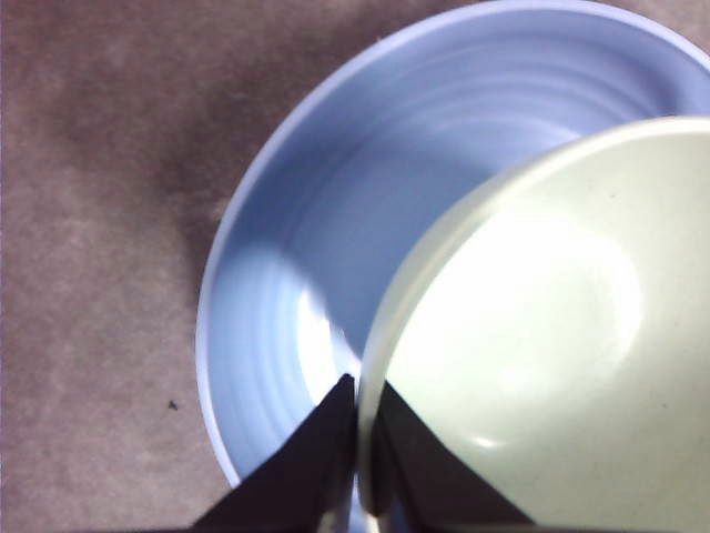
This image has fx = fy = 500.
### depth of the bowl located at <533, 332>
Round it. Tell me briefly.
Roughly 15 centimetres from the viewpoint.

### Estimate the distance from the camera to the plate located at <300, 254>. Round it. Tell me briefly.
Maybe 16 centimetres.

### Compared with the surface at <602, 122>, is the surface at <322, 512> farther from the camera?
no

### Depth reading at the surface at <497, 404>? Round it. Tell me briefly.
15 centimetres.

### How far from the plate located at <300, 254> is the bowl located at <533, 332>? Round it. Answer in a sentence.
My estimate is 8 centimetres.

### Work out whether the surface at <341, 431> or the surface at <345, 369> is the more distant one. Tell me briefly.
Probably the surface at <345, 369>.

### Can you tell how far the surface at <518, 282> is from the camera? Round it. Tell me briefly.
Depth: 15 centimetres.

